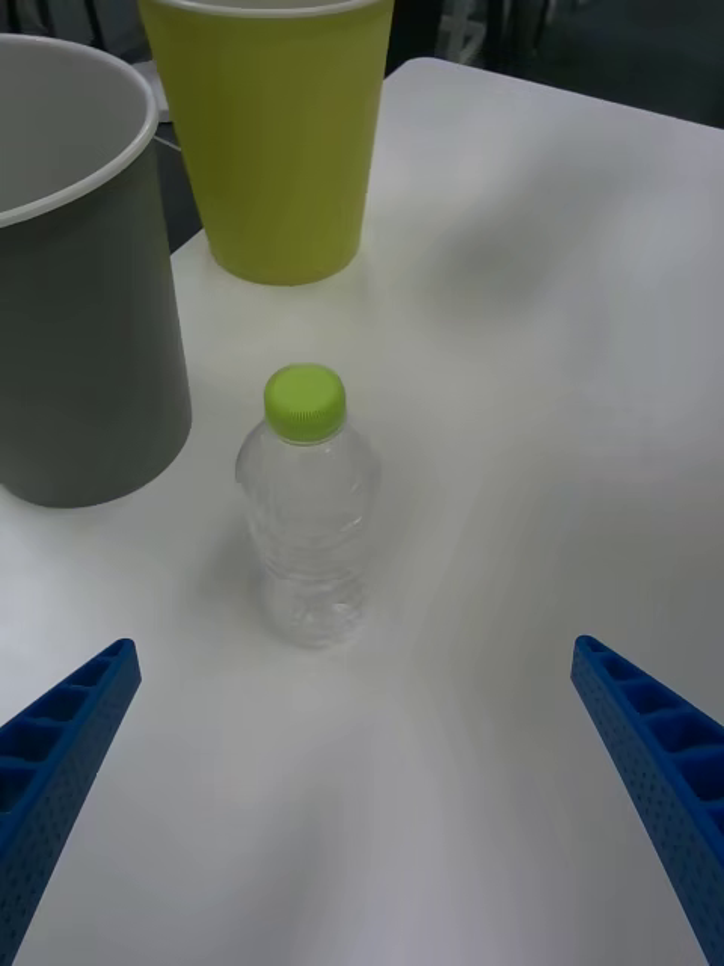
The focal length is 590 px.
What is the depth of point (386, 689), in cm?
36.6
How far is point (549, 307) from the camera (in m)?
0.583
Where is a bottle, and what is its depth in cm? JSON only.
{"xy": [309, 521], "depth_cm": 25.5}
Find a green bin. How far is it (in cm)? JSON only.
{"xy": [272, 138], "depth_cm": 45.7}
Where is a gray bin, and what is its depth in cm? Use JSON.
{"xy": [77, 304], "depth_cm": 29.7}
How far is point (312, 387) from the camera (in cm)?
22.5
